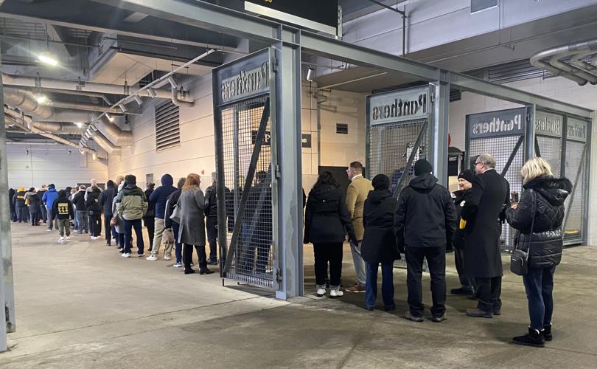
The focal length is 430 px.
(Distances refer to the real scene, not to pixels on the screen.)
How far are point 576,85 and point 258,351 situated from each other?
9.83m

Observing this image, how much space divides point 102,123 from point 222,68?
1467 cm

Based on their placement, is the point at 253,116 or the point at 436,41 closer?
the point at 253,116

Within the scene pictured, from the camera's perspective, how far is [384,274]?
15.4 ft

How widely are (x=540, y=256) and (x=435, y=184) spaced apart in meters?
1.13

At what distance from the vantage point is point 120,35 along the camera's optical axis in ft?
31.4

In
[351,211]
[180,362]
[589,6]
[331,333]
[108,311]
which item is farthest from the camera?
[589,6]

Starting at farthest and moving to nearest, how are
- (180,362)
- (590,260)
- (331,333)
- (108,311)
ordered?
1. (590,260)
2. (108,311)
3. (331,333)
4. (180,362)

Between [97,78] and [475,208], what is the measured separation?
11.8m

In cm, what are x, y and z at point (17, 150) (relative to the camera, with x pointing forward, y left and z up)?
(2648, 1740, 212)

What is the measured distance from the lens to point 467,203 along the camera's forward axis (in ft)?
14.6

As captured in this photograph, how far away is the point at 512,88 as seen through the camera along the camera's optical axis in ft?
25.7

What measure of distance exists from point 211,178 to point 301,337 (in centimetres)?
869

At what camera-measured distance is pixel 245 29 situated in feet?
15.7

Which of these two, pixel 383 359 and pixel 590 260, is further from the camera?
pixel 590 260

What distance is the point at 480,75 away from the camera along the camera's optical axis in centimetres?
1096

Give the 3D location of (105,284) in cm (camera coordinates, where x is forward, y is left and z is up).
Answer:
(612, 277, -143)

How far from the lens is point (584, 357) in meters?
3.33

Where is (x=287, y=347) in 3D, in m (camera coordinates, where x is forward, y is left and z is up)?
(3.56, 0.09, -1.35)

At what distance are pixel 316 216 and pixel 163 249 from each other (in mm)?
5747

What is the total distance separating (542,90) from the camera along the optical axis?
1009 centimetres

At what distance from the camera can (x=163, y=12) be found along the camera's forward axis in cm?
420
